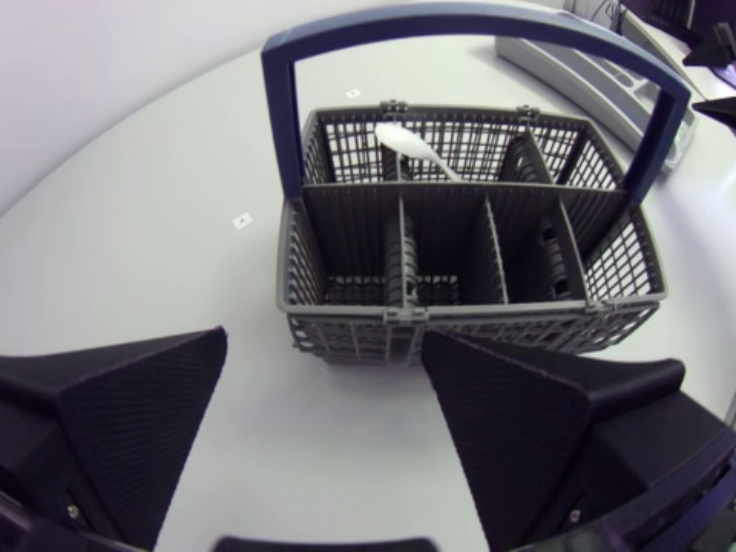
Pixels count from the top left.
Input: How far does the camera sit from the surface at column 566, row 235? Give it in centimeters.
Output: Maybe 18.2 cm.
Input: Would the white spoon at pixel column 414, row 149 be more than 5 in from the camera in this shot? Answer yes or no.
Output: yes
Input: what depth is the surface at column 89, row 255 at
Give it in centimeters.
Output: The surface at column 89, row 255 sits about 31.9 cm away.
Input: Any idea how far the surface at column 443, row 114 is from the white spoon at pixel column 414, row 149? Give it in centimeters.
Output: Estimated: 3.9 cm.
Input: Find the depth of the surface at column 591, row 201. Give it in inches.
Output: Close to 7.3 in.
